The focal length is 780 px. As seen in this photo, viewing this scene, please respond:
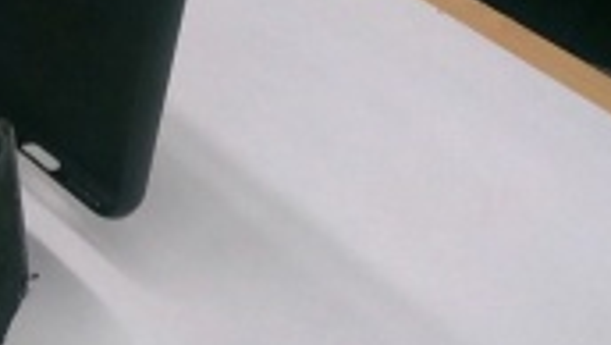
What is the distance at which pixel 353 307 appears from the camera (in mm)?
265

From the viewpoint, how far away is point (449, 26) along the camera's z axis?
0.463 metres

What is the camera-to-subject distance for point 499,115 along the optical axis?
398mm

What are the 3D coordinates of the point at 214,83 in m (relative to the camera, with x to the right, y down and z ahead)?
(-0.041, -0.040, 0.342)

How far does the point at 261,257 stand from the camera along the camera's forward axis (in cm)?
26.9

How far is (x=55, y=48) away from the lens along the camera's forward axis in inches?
7.94

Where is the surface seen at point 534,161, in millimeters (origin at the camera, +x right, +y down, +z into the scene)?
(109, -6, 373)

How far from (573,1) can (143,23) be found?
205.2cm

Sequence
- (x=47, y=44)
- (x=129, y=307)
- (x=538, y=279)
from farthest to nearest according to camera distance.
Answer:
(x=538, y=279)
(x=129, y=307)
(x=47, y=44)

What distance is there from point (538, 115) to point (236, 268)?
21.7 centimetres

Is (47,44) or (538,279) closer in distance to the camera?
(47,44)

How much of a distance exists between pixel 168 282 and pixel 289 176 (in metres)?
0.079

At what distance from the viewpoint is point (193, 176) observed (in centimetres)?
29.1

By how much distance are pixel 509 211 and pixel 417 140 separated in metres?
0.052

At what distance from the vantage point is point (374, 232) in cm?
29.8

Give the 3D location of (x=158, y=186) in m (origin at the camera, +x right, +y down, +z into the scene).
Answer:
(-0.054, 0.005, 0.280)

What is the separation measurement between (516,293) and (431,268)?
0.034m

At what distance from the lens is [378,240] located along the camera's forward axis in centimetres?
29.5

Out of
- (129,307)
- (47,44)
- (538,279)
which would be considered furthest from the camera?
(538,279)

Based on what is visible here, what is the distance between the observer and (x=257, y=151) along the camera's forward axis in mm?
314

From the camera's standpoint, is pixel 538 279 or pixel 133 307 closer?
pixel 133 307
